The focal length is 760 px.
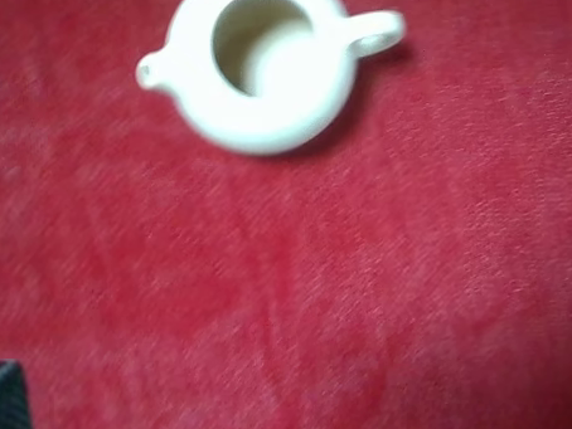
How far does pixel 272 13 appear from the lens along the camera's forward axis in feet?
1.22

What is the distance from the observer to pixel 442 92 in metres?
0.41

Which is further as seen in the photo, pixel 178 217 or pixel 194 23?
pixel 178 217

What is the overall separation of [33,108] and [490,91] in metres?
0.24

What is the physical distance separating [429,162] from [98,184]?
0.17m

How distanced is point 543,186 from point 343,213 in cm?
11.0

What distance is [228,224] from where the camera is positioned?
1.312 ft

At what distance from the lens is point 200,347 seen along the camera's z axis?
15.65 inches

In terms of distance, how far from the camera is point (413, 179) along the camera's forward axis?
0.41 metres

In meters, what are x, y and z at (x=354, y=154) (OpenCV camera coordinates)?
(0.037, -0.032, 0.407)

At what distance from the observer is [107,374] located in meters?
0.39

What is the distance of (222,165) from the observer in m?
0.40

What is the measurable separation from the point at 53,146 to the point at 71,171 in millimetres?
15

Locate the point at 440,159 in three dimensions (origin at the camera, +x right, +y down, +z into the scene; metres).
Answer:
(0.083, -0.030, 0.411)

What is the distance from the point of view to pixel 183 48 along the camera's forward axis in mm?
343

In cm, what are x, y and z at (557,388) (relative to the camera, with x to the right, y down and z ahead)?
(14.6, 9.3, 41.2)

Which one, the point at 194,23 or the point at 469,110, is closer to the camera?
the point at 194,23

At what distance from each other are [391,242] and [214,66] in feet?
0.45

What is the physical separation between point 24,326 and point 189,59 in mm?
161

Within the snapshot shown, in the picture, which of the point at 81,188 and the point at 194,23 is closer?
the point at 194,23

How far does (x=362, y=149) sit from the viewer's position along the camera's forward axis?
0.41 meters
